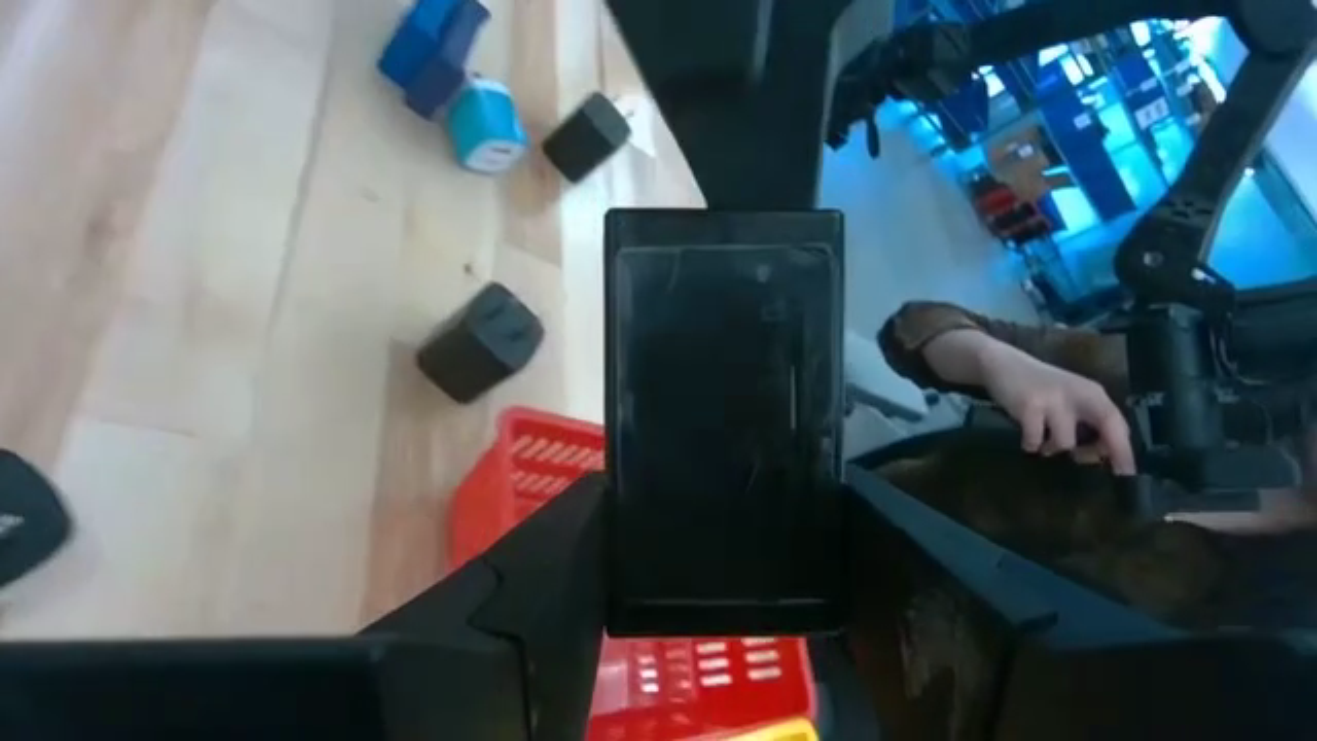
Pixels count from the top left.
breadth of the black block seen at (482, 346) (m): 0.031
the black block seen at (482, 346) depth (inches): 10.1
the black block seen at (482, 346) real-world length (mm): 48
